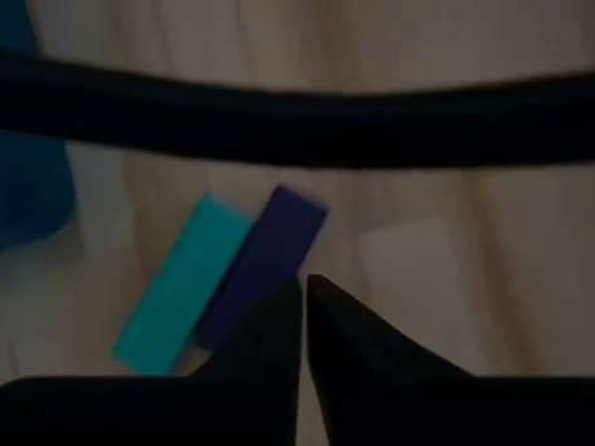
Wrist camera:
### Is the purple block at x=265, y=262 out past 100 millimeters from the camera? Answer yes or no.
yes

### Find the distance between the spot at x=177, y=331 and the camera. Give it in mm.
It's 162 millimeters away.

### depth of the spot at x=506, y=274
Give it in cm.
18.9 centimeters, roughly.

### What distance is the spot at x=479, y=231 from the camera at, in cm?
About 19.0 centimeters from the camera.

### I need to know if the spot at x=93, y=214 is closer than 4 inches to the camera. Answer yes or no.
no

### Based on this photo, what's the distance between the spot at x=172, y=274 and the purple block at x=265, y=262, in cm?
The distance is about 3.9 centimeters.

